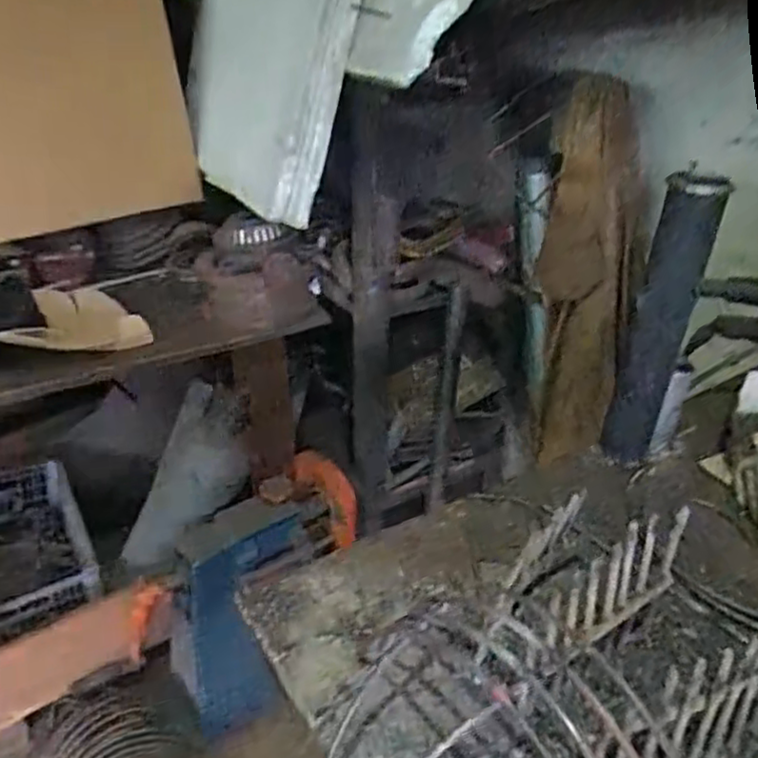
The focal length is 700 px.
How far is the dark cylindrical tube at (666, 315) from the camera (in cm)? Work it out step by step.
Endpoints: (703, 175), (613, 458)
Actual span ≈ 28.5 cm
Span in the image = √((703 − 613)² + (458 − 175)²) = 297 px
Depth = focal length × actual span ÷ span in the image = 700 × 28.5 ÷ 297 = 67.2 cm
